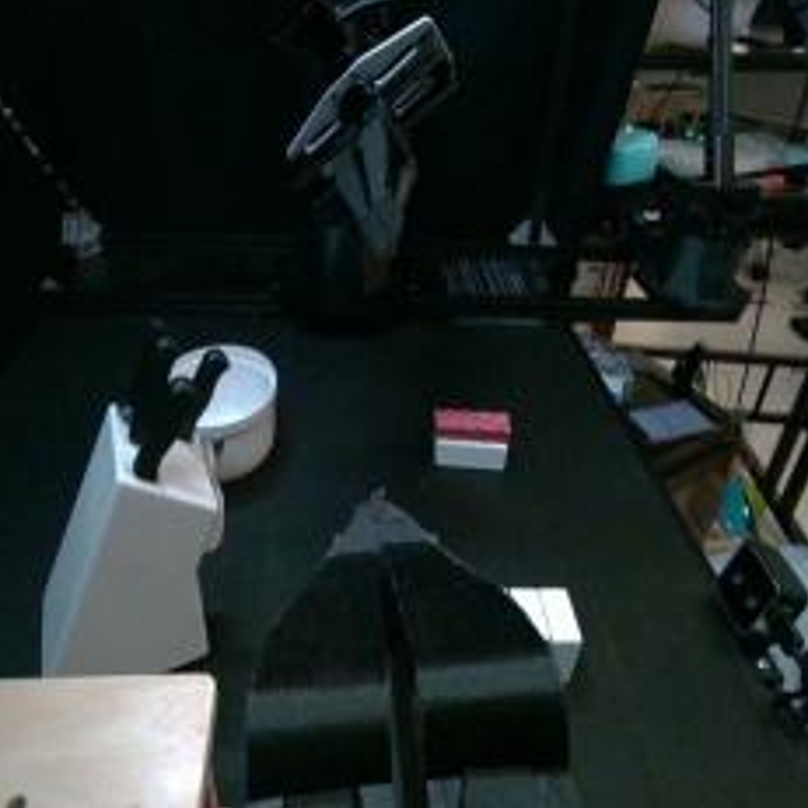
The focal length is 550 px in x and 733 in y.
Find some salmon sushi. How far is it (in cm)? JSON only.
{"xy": [473, 435], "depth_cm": 52.6}
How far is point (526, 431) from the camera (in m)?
0.577
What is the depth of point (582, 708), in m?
0.380
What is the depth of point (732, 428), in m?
0.902
